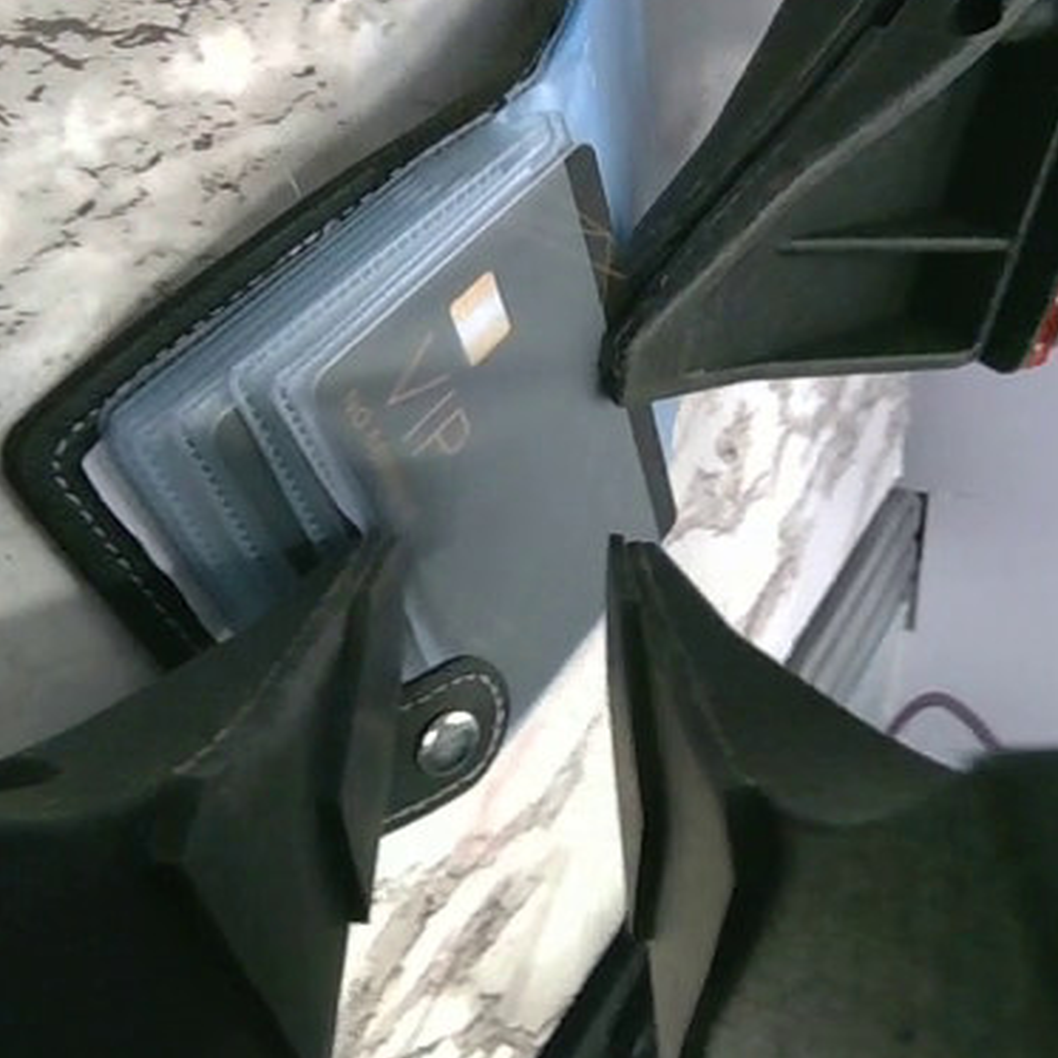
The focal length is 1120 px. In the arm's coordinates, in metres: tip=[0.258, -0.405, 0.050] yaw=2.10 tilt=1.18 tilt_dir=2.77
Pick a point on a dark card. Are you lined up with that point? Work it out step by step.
Dark card: at (480, 438)
Spot straight below the gripper: (428, 550)
Offset right in the picture ≈ 0.011 m
Offset up in the picture ≈ 0.013 m
Picture right, in the arm's axes = (cos(yaw), sin(yaw)) = (cos(2.10), sin(2.10)) = (-0.505, 0.863)
Picture up, in the arm's axes = (-sin(yaw), cos(yaw)) = (-0.863, -0.505)
Move = offset right × picture right + offset up × picture up = 0.011 × (-0.505, 0.863) + 0.013 × (-0.863, -0.505) = (-0.017, 0.003) m
New position = tip + move = (0.258, -0.405) + (-0.017, 0.003) = (0.241, -0.402) m
Distance to move = √((-0.017)² + 0.003²) = 0.017 m
Lined up (within 0.02 m)? 0.017 < 0.02, so yes
